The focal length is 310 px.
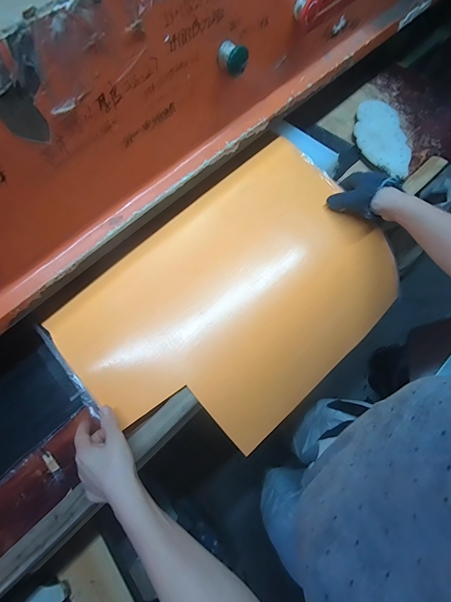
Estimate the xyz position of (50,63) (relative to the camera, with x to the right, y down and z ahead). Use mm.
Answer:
(-162, -219, 294)

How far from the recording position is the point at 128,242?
1.659 ft

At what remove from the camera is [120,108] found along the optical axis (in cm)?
37.2

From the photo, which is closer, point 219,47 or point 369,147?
point 219,47

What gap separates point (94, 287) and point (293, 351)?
15.11 inches

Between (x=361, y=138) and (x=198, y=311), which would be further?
(x=361, y=138)

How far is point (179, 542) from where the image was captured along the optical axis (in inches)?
13.25

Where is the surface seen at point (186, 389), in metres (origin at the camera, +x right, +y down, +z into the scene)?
(-0.059, 0.133, 0.472)

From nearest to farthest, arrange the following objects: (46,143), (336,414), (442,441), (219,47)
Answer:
(442,441)
(46,143)
(219,47)
(336,414)

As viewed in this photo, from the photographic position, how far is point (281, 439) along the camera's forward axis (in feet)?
3.477

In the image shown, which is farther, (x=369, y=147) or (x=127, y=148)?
(x=369, y=147)

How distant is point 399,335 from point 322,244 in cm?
87.5

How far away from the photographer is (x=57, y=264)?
1.435 feet

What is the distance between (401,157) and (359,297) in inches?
11.26

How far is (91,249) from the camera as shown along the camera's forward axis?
0.454 metres

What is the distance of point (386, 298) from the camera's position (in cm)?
60.4

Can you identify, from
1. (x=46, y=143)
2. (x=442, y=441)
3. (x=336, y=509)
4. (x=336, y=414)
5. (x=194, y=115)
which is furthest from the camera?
(x=336, y=414)

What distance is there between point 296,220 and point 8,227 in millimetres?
443

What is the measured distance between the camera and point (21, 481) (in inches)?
18.26

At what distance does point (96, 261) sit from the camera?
476 millimetres

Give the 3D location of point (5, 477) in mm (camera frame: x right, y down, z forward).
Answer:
(-324, 260, 464)

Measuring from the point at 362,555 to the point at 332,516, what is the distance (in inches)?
1.68

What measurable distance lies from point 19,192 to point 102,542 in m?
0.586
